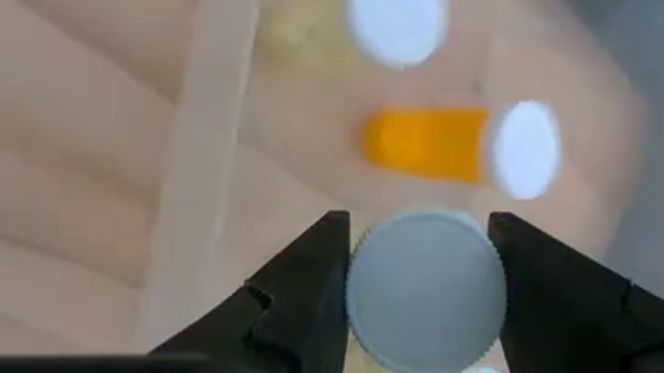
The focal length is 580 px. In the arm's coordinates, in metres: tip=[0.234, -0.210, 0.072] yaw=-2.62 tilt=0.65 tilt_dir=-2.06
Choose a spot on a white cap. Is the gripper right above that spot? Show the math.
White cap: at (426, 291)
Spot straight below the gripper: (250, 184)
Gap right in the picture: about -0.010 m (measured parallel to the ground, though from here the point appears right of the landing spot)
Gap up in the picture: about -0.007 m
Picture right, in the arm's axes = (cos(yaw), sin(yaw)) = (cos(-2.62), sin(-2.62)) = (-0.867, -0.498)
Picture up, in the arm's axes = (-sin(yaw), cos(yaw)) = (0.498, -0.867)
Move = gap right * picture right + gap up * picture up = -0.010 * (-0.867, -0.498) + (-0.007) * (0.498, -0.867) = (0.005, 0.011) m
New position = tip + move = (0.234, -0.210) + (0.005, 0.011) = (0.239, -0.199) m
Length of the move = sqrt(0.005^2 + 0.011^2) = 0.012 m
Lined up (within 0.02 m)? 0.012 < 0.02, so yes
